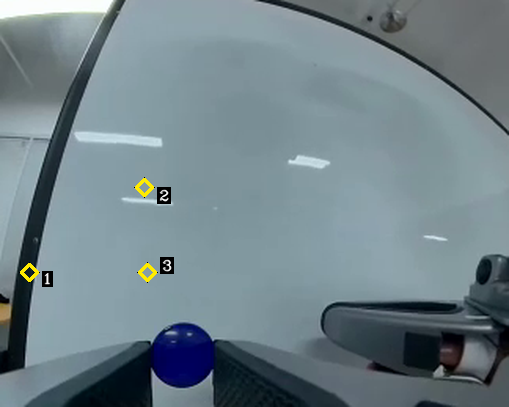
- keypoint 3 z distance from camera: 193 millimeters.
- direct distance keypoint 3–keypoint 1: 120 millimeters.
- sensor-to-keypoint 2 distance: 215 millimeters.
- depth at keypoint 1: 153 millimeters.
